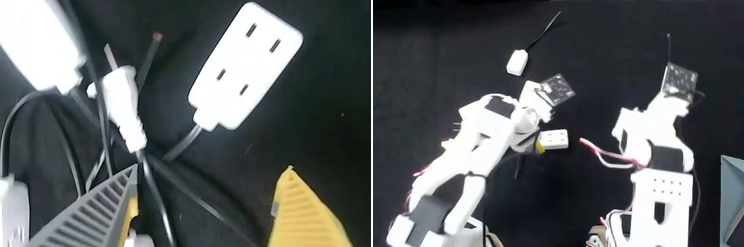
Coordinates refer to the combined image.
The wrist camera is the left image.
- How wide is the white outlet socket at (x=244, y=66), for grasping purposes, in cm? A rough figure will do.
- Maybe 3 cm.
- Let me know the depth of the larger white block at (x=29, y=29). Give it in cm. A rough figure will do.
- The larger white block at (x=29, y=29) sits about 15 cm away.
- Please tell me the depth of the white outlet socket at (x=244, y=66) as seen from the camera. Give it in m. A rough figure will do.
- Maybe 0.14 m.
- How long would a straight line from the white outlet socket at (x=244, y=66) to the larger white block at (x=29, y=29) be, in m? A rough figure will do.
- Roughly 0.10 m.
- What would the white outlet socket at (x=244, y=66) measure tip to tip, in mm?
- Estimated 57 mm.
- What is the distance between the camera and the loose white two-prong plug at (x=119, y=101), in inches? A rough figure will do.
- Somewhere near 6 in.
